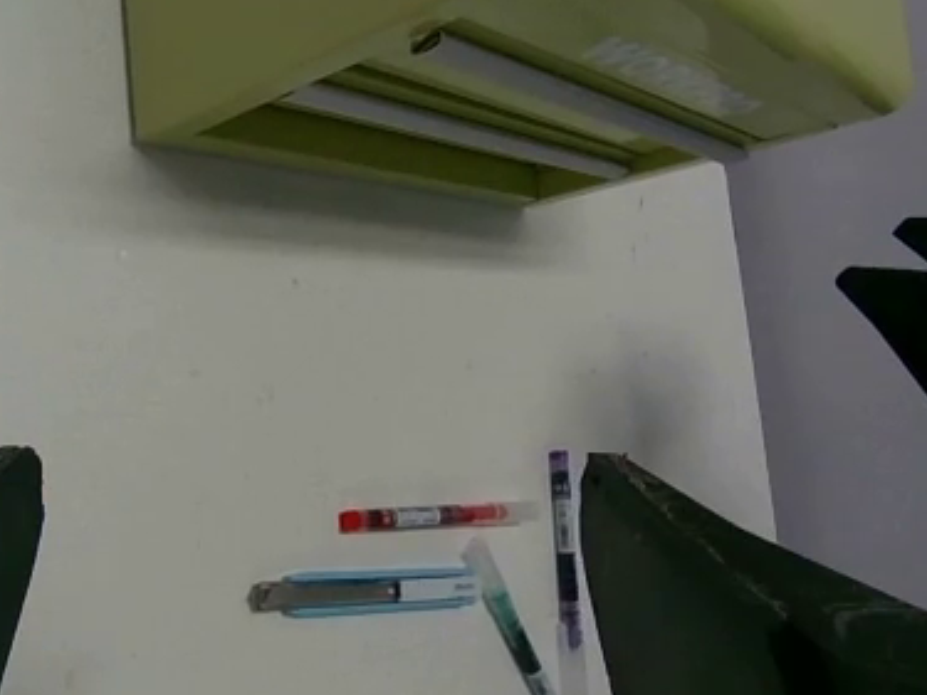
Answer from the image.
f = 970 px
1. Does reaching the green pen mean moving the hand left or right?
right
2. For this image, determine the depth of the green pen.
50.6 cm
